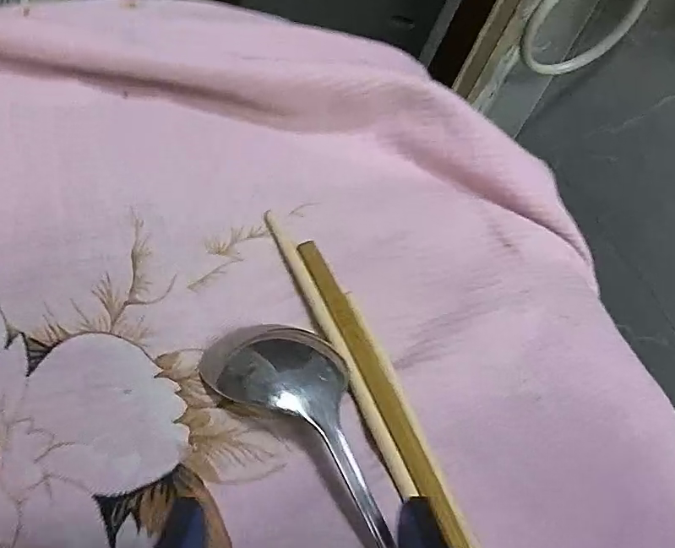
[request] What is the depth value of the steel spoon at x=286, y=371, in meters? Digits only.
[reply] 0.147
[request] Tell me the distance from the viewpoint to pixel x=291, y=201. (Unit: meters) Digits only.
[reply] 0.214
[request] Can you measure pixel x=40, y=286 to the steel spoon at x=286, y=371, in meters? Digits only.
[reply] 0.081
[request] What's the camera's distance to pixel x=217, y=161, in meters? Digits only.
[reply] 0.214
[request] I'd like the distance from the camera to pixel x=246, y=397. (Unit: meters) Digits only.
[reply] 0.140
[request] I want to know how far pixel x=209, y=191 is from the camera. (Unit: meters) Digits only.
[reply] 0.199
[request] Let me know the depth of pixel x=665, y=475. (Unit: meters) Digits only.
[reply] 0.177
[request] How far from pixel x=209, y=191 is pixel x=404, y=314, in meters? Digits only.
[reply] 0.089
